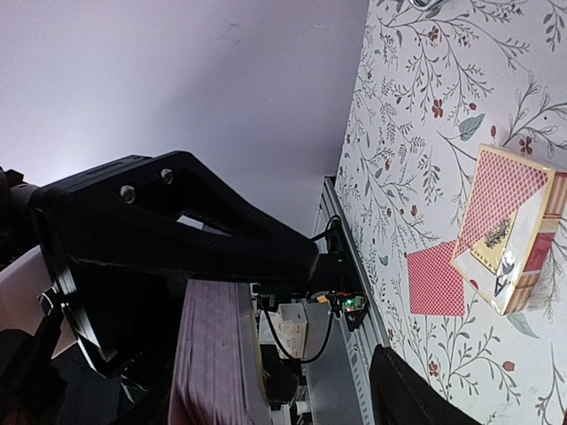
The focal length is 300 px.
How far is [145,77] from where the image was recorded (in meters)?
0.47

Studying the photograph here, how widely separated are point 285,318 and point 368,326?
440mm

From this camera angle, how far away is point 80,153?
21.11 inches

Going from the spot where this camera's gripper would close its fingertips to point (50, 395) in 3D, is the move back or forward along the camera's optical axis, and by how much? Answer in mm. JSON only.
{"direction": "back", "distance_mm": 25}

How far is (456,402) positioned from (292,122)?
20.06 inches

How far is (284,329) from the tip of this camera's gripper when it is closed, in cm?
74.5

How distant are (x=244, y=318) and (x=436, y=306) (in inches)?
9.09

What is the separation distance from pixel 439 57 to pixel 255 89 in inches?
13.83

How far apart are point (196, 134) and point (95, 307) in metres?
0.50

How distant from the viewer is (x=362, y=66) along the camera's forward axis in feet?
1.35

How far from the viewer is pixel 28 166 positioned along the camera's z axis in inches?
20.90

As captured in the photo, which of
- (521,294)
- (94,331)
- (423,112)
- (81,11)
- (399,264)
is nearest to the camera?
(94,331)

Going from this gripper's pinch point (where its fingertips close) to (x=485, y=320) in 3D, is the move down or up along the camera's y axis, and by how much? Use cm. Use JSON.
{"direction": "down", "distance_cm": 2.7}

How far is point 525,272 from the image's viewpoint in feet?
0.43

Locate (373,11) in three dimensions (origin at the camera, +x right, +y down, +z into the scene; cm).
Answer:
(12.6, -28.4, 35.5)

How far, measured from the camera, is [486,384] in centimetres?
16.0

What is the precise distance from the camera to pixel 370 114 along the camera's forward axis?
15.59 inches

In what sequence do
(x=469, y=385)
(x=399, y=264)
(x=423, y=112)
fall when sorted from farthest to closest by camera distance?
1. (x=399, y=264)
2. (x=423, y=112)
3. (x=469, y=385)

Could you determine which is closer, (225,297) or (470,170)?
(225,297)

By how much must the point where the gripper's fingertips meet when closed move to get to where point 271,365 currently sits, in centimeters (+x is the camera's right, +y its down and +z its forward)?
(-0.7, 0.8, 1.5)

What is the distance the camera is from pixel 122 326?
0.11m

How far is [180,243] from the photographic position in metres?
0.08

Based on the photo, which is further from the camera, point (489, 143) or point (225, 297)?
point (489, 143)

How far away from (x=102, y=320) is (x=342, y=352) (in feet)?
1.52

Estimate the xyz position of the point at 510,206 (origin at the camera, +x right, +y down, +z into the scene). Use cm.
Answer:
(13.0, -0.2, 14.1)

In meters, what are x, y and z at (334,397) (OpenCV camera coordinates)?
(0.013, 0.050, 0.069)

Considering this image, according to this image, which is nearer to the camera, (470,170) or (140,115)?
(470,170)
